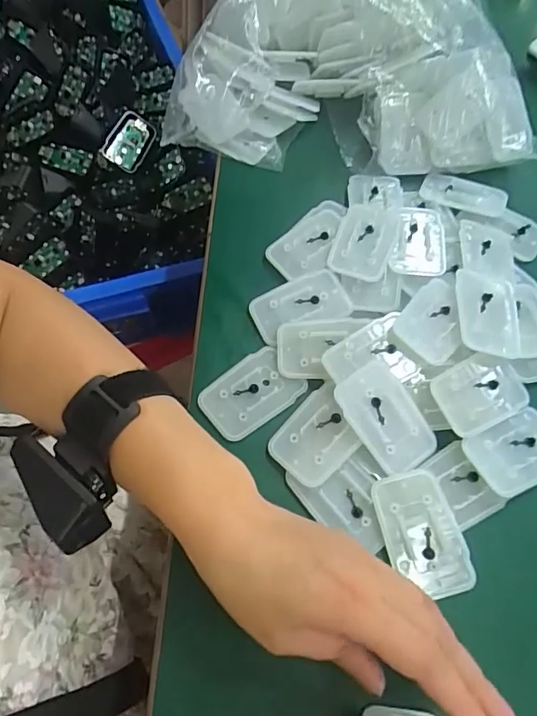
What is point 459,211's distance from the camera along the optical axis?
405 millimetres

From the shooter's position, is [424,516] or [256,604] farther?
[424,516]

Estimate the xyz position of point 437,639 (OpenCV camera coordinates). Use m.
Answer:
(0.075, 0.125, 0.223)

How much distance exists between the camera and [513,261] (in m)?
0.386

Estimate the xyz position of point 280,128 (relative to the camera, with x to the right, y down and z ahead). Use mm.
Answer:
(10, -204, 435)

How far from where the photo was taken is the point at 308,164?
1.415ft

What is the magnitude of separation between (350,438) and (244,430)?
68 mm

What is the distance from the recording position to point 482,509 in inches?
11.95

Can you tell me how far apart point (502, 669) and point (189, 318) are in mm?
414

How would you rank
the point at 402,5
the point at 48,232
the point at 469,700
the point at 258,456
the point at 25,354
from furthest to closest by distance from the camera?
the point at 48,232
the point at 402,5
the point at 258,456
the point at 25,354
the point at 469,700

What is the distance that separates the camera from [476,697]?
8.72 inches

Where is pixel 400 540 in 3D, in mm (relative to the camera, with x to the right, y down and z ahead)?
(77, 108, 294)

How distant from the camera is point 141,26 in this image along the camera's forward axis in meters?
0.666

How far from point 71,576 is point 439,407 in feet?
0.871

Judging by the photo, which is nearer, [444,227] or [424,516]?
[424,516]

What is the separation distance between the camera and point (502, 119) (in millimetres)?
411

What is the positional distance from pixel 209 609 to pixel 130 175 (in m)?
0.480

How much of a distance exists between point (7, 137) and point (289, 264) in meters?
0.426

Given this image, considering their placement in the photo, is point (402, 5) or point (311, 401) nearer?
point (311, 401)

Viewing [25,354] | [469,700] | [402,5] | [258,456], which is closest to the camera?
[469,700]

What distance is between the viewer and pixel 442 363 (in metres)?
0.329

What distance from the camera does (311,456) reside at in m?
0.311

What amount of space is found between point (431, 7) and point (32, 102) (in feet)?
1.494
